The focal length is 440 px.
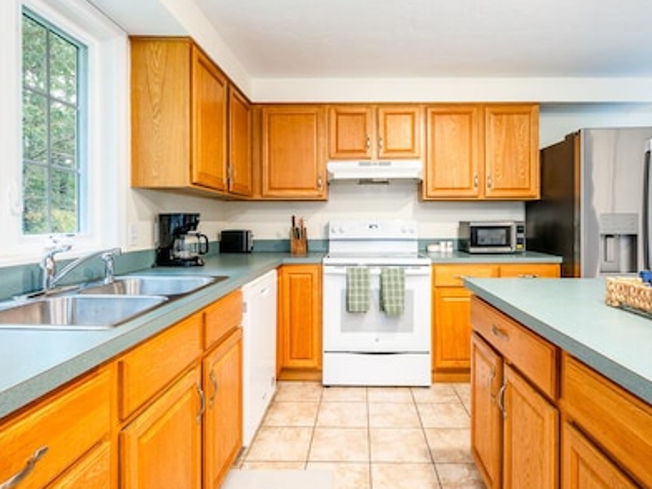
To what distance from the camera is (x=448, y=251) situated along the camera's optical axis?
3519mm

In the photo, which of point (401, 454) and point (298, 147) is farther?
point (298, 147)

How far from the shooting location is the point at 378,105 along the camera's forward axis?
334 cm

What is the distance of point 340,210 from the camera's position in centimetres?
367

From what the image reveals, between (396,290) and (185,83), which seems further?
(396,290)

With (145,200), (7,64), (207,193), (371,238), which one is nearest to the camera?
(7,64)

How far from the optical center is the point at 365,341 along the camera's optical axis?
9.77 feet

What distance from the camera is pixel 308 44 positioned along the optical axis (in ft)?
9.17

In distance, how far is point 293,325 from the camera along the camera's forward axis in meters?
3.07

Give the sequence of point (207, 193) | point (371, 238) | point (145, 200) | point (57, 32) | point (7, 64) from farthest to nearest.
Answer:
point (371, 238) > point (207, 193) > point (145, 200) > point (57, 32) > point (7, 64)

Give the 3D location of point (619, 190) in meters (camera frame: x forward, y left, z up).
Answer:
(2.74, -1.91, 0.35)

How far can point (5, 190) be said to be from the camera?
5.26 feet

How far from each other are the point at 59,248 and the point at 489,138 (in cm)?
286

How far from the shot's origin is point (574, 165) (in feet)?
9.22

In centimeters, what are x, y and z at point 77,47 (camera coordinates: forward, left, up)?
(212, 112, 90)

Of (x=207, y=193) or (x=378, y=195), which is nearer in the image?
(x=207, y=193)

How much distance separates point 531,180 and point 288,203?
6.31ft

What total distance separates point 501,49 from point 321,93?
4.30 ft

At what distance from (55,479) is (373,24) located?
8.08 ft

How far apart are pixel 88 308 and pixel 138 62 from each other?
130cm

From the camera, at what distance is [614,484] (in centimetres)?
78

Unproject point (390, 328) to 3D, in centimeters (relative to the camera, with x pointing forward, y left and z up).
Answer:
(296, -45, -57)

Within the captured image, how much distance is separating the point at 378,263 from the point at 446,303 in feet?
1.84
